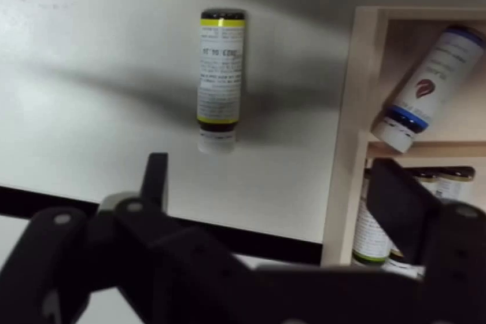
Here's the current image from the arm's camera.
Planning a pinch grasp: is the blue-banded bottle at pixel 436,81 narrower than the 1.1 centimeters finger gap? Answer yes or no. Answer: no
